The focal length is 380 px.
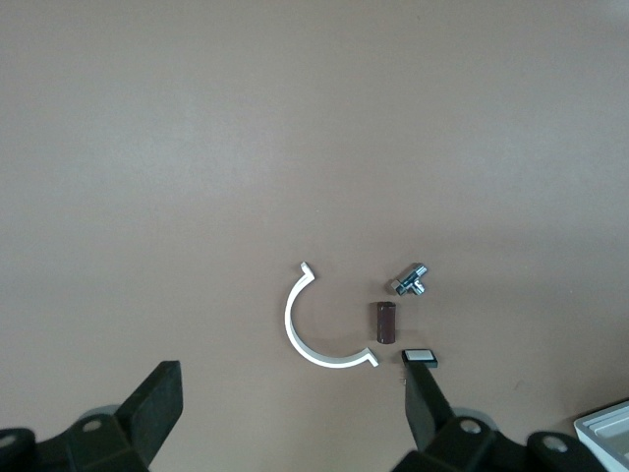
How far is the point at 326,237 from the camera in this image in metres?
0.596

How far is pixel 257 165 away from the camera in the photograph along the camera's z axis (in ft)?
1.907

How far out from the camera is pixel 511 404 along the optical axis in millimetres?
635

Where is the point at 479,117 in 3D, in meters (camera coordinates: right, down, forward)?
(0.244, -0.185, 0.573)

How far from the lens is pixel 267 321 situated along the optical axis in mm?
614

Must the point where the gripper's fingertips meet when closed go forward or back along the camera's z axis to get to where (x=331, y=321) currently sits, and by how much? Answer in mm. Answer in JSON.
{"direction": "forward", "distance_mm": 450}

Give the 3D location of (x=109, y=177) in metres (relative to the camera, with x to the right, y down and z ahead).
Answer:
(-0.321, -0.097, 0.583)

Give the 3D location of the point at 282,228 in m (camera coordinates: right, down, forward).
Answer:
(-0.055, -0.018, 0.594)

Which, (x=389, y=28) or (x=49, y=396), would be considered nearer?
(x=389, y=28)

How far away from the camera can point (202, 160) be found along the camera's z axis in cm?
58.0

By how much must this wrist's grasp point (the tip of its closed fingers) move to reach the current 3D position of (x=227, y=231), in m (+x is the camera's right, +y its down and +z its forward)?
(-0.130, -0.076, 0.431)

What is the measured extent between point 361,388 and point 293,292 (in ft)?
0.666

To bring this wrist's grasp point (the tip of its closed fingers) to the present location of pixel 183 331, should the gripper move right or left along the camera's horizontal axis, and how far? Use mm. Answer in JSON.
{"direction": "left", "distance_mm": 208}

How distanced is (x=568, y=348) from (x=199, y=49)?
0.749 metres

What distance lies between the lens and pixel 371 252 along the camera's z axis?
60.0 cm

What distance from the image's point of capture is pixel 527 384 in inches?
24.80

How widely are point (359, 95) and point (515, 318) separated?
43.2 cm

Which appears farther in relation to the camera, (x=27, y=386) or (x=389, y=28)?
(x=27, y=386)

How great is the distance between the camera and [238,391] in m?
0.630

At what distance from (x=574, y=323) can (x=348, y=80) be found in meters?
0.530

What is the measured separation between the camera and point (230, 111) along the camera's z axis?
0.571 metres

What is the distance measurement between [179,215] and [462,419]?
21.77 inches

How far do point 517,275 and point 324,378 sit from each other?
0.352 meters

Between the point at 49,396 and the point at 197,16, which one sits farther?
the point at 49,396

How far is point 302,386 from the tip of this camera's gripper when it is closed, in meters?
0.499
